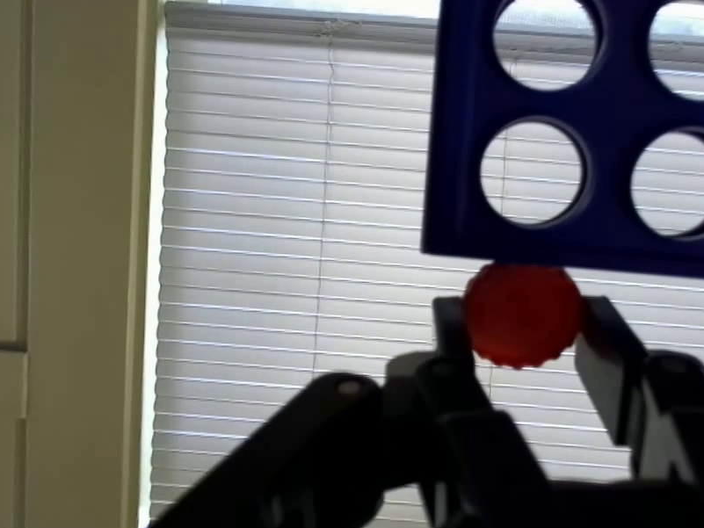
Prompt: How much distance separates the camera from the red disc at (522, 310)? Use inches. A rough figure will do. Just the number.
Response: 6

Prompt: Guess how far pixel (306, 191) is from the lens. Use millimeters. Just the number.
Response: 737

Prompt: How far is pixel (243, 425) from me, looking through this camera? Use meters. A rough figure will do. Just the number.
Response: 0.78

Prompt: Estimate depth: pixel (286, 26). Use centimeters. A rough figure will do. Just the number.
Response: 71

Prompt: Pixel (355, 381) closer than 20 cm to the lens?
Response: Yes.

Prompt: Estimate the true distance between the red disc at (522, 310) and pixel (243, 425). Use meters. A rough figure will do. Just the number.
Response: 0.67

